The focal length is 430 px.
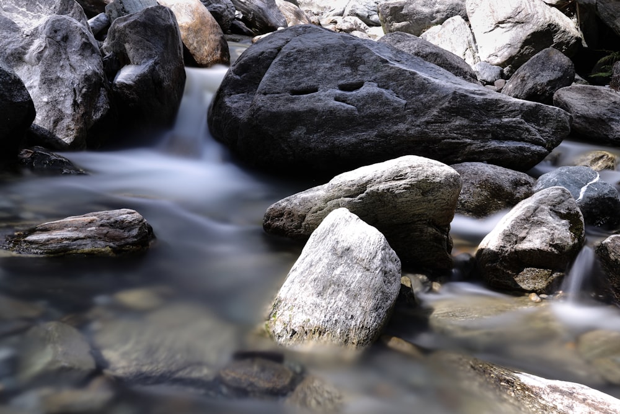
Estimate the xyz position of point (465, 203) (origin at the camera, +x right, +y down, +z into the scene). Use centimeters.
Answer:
(175, -3, 482)

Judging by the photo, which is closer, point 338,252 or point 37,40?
point 338,252

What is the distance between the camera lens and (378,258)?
8.66 feet

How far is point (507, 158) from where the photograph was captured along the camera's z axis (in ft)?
18.1

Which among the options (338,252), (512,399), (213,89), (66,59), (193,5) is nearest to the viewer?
(512,399)

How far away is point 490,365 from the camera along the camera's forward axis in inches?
94.6

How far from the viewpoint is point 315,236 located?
287cm

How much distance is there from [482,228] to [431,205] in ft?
5.18

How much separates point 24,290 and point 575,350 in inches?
134

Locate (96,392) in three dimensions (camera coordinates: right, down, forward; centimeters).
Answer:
(-95, 82, 190)

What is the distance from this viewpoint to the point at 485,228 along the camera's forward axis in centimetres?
461

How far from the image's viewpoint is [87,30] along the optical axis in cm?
678

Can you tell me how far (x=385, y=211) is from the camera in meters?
3.38

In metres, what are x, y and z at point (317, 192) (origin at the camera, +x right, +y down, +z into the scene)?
(0.06, -0.12, 3.63)

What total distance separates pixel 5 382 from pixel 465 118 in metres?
5.14

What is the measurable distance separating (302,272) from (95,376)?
4.02 ft

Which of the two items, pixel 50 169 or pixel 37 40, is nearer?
pixel 50 169

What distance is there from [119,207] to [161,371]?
2.56 meters

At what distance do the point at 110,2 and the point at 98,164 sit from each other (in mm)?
6369

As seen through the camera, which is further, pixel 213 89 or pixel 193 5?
pixel 193 5

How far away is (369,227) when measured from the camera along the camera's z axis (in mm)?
2793

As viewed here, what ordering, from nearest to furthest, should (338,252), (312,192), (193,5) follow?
(338,252) < (312,192) < (193,5)

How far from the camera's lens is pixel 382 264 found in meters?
2.64
